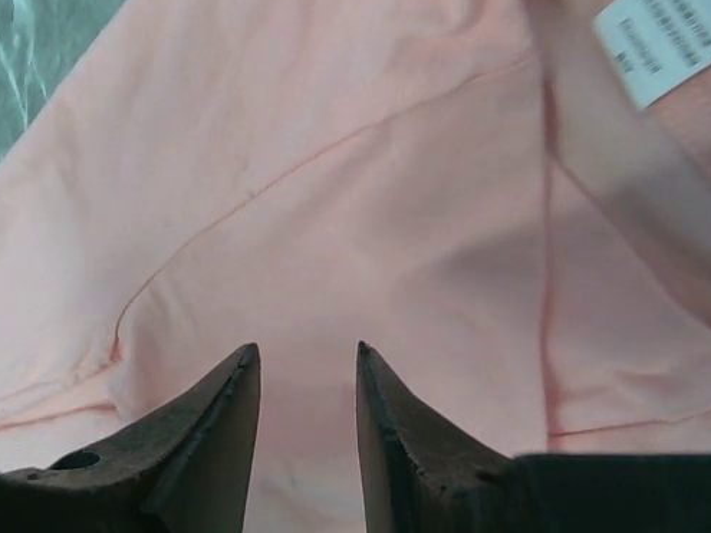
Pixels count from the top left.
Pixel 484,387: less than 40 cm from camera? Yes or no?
yes
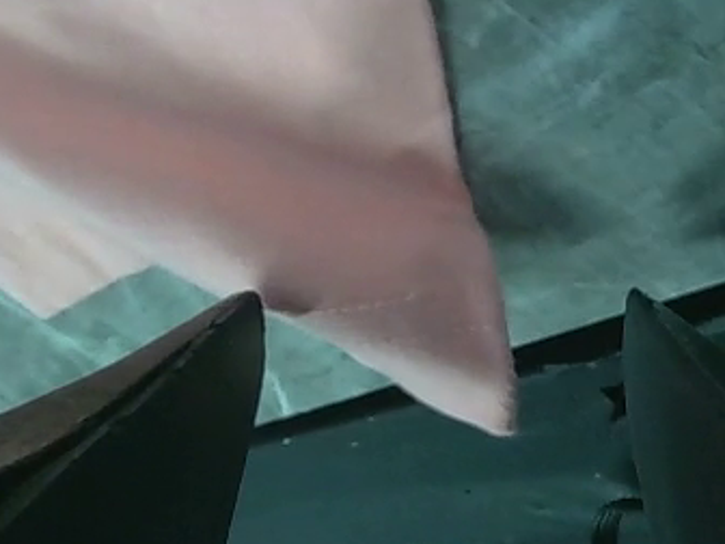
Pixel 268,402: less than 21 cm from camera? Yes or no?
no
